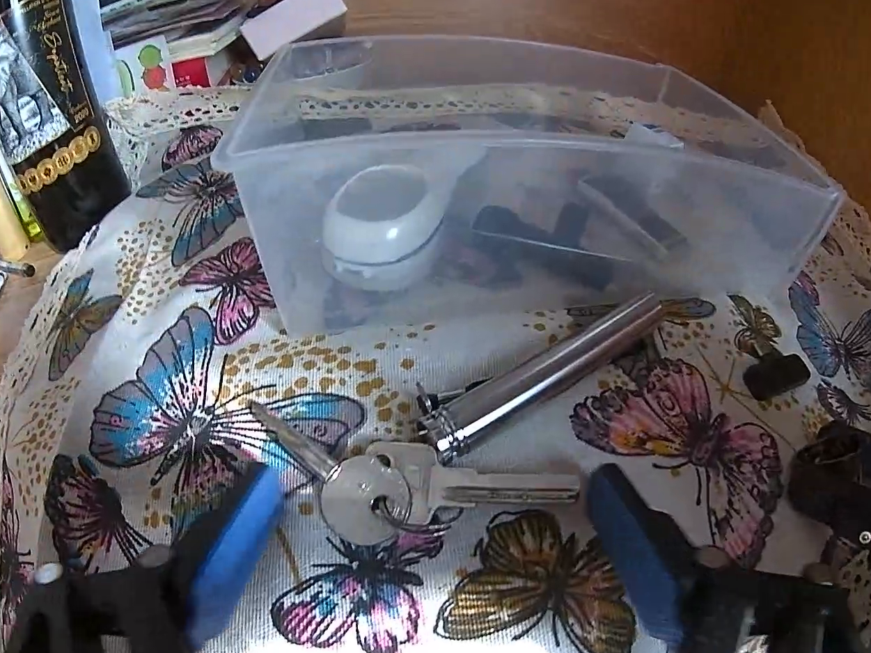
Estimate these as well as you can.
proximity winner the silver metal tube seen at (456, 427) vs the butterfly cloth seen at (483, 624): The butterfly cloth.
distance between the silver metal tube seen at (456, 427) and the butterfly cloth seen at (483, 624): 5.5 cm.
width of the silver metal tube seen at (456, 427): 1.4 cm.
